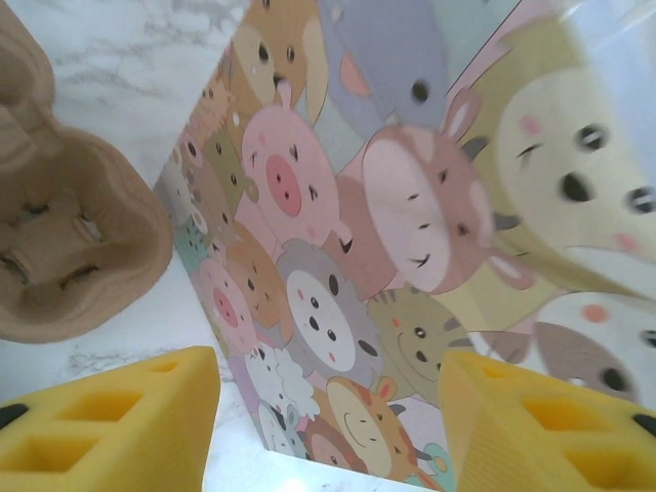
| camera-to-point column 286, row 436 distance | 0.265m |
| distance from camera to point column 497, row 320 | 0.121m |
| additional distance point column 81, row 46 beyond point column 166, row 377 | 0.222m |
| point column 503, row 437 to point column 497, row 320 dist | 0.064m |
| deeper of point column 570, row 342 and point column 503, row 437 | Point column 570, row 342 |
